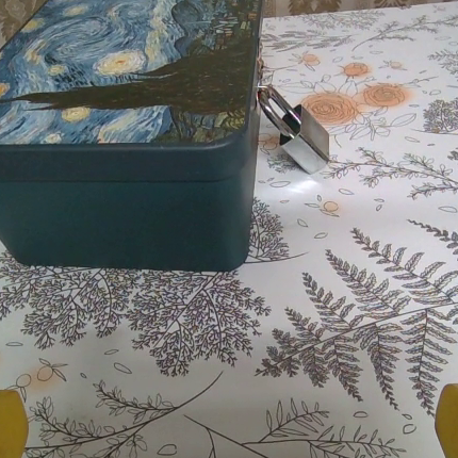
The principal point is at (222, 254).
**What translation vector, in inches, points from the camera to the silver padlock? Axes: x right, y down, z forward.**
(1.8, -2.4, 8.8)

